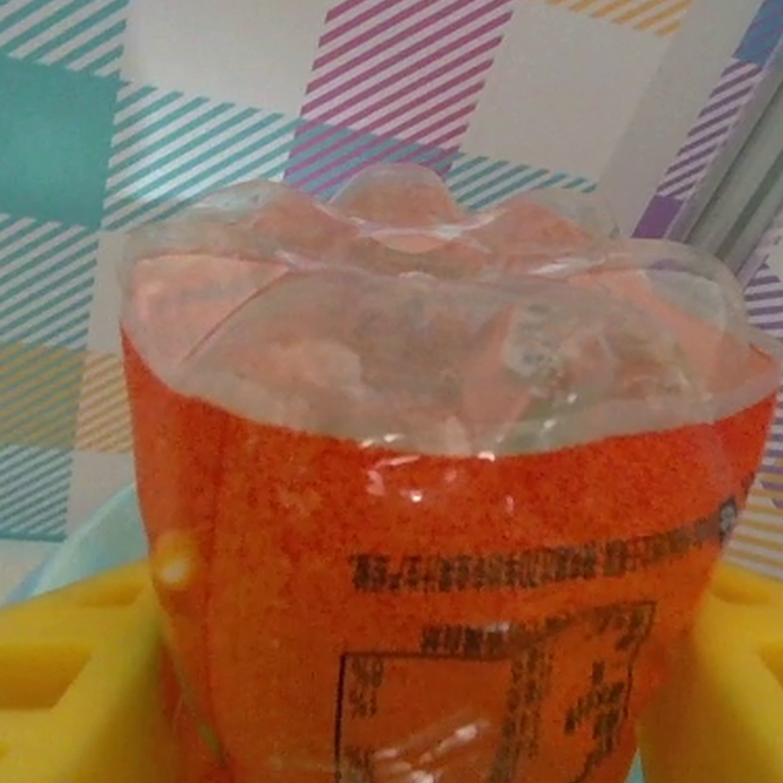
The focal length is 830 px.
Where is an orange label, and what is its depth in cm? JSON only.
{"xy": [440, 476], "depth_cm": 5.4}
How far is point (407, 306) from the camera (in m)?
0.068
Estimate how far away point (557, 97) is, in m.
0.435
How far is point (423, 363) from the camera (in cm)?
6.2
